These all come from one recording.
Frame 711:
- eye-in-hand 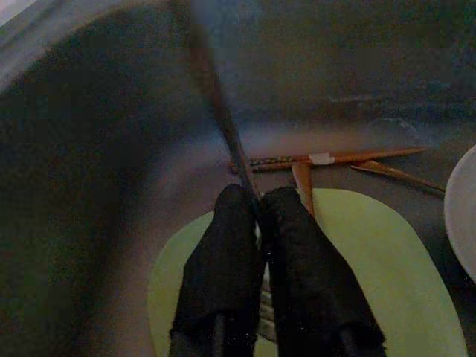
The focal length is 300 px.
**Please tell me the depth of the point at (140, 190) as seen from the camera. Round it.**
The point at (140, 190) sits 28 cm from the camera.

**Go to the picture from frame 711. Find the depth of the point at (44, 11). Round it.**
The point at (44, 11) is at a depth of 23 cm.

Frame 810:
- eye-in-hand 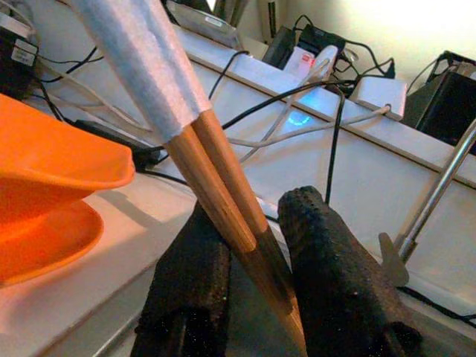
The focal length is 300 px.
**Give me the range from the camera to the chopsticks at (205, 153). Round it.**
The chopsticks at (205, 153) appear at a camera distance of 6 cm.

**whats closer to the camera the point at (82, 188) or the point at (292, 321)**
The point at (82, 188) and the point at (292, 321) differ in depth, and the closer of them is the point at (292, 321).

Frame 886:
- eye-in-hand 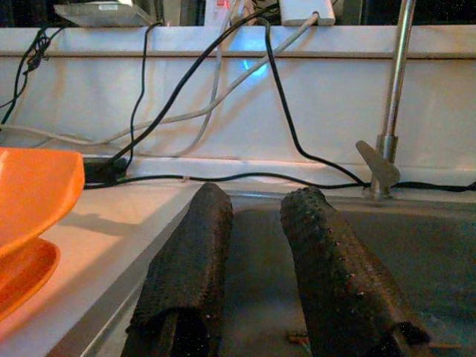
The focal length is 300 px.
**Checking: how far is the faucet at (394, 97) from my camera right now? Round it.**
The scene depth at the faucet at (394, 97) is 40 cm.

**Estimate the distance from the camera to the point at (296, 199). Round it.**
The picture puts the point at (296, 199) at a depth of 10 cm.

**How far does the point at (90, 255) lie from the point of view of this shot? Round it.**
The distance between the lens and the point at (90, 255) is 26 cm.

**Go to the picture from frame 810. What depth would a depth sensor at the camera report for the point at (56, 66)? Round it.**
The distance from the camera to the point at (56, 66) is 55 cm.

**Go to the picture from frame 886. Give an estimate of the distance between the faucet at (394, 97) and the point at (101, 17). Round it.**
Measured in 3D, the distance from the faucet at (394, 97) to the point at (101, 17) is 43 cm.

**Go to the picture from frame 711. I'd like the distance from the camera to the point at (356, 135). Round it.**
The point at (356, 135) has a depth from the camera of 33 cm.

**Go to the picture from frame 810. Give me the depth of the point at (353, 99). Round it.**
From where the picture was taken, the point at (353, 99) is about 45 cm away.

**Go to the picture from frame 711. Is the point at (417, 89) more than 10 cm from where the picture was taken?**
Yes

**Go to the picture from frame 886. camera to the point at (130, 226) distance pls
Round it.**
From where the picture was taken, the point at (130, 226) is about 32 cm away.

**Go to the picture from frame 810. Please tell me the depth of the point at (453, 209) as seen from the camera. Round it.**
In camera coordinates, the point at (453, 209) has a depth of 47 cm.

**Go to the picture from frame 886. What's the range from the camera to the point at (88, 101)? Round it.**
From the look of it, the point at (88, 101) is 50 cm from the camera.

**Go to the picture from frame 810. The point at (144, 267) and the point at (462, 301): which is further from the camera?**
Measured from the camera, the farther of the point at (144, 267) and the point at (462, 301) is the point at (462, 301).

